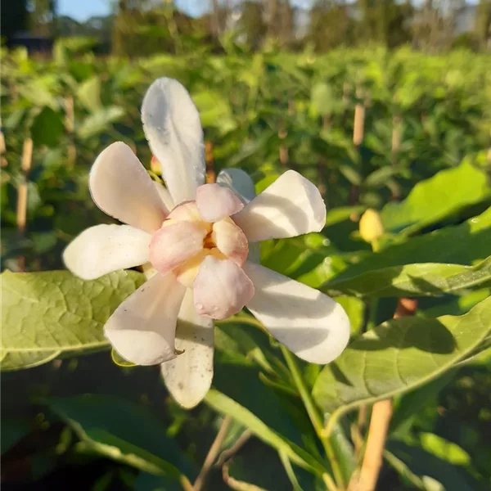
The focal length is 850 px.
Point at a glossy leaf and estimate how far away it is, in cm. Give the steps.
Pixel: (399, 357)
Opposite edges: (314, 396), (489, 316)
Span in the image = √((489 - 314)² + (396 - 316)²) = 192 px
True span ≈ 5.0 cm
Depth = focal length × true span / span in the image = 850 × 5.0 / 192 = 22.1 cm
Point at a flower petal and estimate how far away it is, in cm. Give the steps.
Pixel: (174, 137)
Opposite edges: (161, 78), (189, 198)
Span in the image = √((189 - 161)² + (198 - 78)²) = 123 px
True span ≈ 3.1 cm
Depth = focal length × true span / span in the image = 850 × 3.1 / 123 = 21.4 cm
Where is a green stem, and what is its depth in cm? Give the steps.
Pixel: (313, 415)
Opposite edges: (283, 346), (344, 487)
Span in the image = √((344 - 283)² + (487 - 346)²) = 154 px
True span ≈ 4.6 cm
Depth = focal length × true span / span in the image = 850 × 4.6 / 154 = 25.4 cm
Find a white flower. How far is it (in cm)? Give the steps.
Pixel: (199, 252)
Opposite edges: (123, 144), (314, 362)
Span in the image = √((314 - 123)² + (362 - 144)²) = 290 px
True span ≈ 6.9 cm
Depth = focal length × true span / span in the image = 850 × 6.9 / 290 = 20.2 cm
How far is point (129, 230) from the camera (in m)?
0.21
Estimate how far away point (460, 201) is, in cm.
27.7
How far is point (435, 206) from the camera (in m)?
0.28
